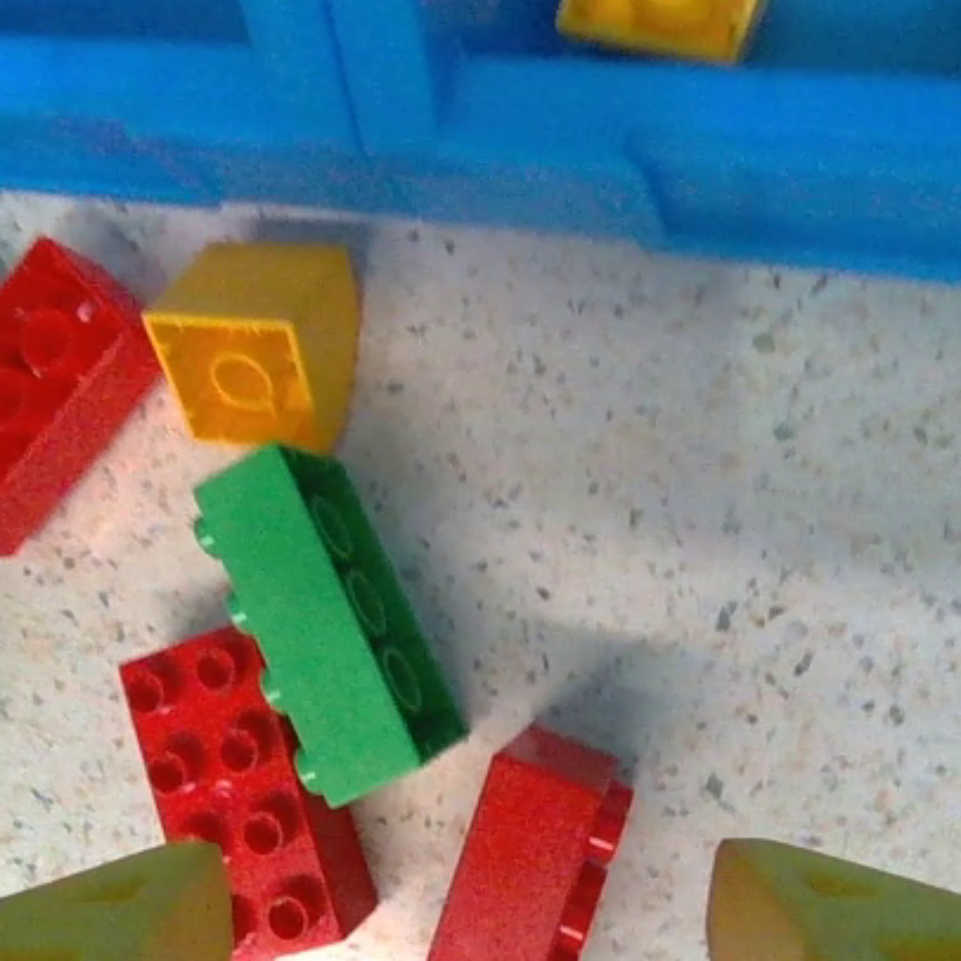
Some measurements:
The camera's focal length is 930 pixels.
Query: Range to the yellow brick at x=256, y=346?
Options: 8.1 cm | 5.4 cm | 12.1 cm | 18.1 cm
Result: 18.1 cm
Query: Find the depth of the green brick at x=327, y=618.
Options: 16.2 cm | 1.7 cm | 7.6 cm | 3.6 cm
Result: 16.2 cm
Query: how long is the green brick at x=327, y=618
Options: 18.3 cm | 10.7 cm | 6.2 cm
Result: 6.2 cm
